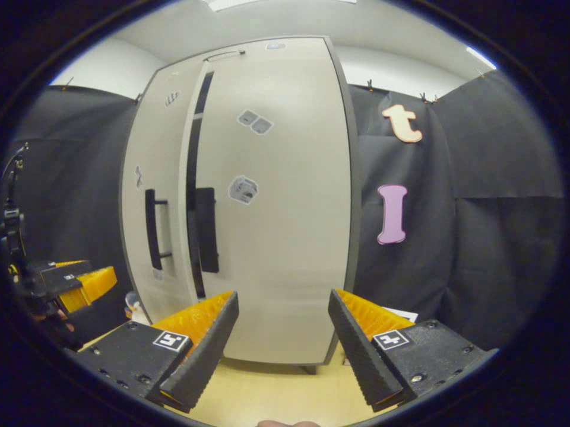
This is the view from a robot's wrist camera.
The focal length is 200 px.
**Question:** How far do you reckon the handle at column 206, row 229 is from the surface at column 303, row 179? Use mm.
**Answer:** 167 mm.

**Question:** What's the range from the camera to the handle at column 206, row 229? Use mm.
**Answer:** 266 mm.

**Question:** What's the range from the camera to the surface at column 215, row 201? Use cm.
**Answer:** 27.4 cm.

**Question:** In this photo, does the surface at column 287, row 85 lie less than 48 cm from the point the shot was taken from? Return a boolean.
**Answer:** True

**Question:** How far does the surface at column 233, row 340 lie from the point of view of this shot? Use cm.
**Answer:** 32.1 cm.

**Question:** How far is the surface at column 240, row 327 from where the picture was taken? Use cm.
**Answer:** 31.2 cm.

